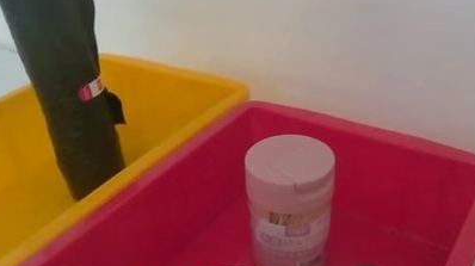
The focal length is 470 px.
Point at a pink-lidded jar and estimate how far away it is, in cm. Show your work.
Position in the image: (289, 167)
Edge pixels: (250, 209), (331, 209)
Size in the image = 331 - 250 = 81 px
Real size ≈ 4.5 cm
Distance = focal length · real size / size in the image = 470 · 4.5 / 81 = 26.1 cm
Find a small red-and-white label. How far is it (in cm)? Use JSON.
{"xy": [87, 92], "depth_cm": 31.1}
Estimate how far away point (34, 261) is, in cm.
22.0
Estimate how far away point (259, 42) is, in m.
0.394
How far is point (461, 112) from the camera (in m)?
0.330
